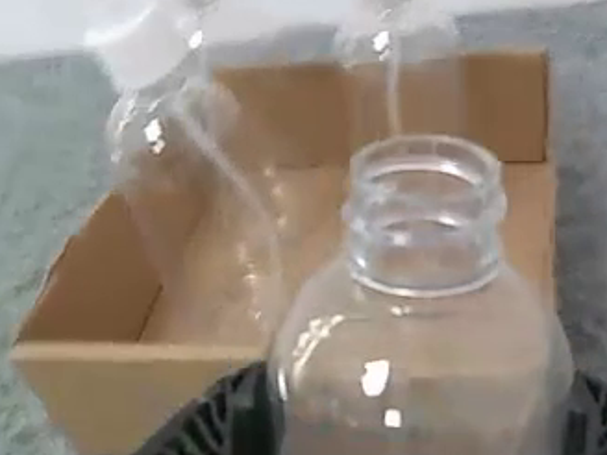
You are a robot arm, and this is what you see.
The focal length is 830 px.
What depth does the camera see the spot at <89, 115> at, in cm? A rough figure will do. 46 cm.
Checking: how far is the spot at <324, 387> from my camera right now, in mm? 118 mm.
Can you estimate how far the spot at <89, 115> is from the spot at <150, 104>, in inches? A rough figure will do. 9 in.
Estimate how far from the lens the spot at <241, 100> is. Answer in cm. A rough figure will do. 36 cm.
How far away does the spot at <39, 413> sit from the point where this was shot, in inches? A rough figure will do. 12 in.
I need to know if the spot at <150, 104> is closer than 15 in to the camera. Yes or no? Yes.
